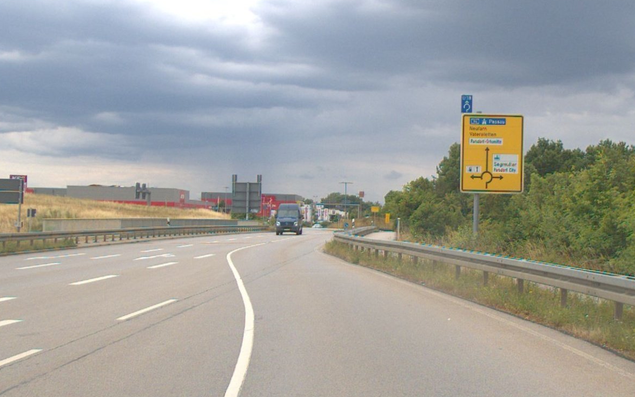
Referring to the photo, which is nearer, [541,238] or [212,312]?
[212,312]

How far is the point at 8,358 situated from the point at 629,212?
16261 millimetres

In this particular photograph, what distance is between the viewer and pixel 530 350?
9914 mm

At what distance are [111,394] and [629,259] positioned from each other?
1497cm

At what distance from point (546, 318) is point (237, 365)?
18.3ft

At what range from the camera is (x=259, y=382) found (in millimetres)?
8042

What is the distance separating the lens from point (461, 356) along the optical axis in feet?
31.0

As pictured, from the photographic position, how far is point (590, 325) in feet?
37.1

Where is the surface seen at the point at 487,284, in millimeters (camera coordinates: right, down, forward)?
(3414, 1639, 17433)

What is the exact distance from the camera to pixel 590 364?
8.95m

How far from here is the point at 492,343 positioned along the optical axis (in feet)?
34.5

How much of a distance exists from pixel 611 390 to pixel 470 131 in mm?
25118

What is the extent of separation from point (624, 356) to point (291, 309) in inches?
242

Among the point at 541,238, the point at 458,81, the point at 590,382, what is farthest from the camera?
the point at 458,81

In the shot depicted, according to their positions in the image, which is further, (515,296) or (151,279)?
(151,279)

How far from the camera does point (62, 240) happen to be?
39986mm

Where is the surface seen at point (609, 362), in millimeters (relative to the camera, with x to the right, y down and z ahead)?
(3058, 1636, 9020)

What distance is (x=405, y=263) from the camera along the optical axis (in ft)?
81.3

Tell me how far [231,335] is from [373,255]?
1922 cm

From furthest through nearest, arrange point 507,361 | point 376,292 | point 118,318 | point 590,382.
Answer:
point 376,292, point 118,318, point 507,361, point 590,382

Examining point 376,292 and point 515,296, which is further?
point 376,292

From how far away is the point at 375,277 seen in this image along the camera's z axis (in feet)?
68.5

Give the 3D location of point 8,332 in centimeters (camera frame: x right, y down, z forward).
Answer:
(-399, 166, 1141)
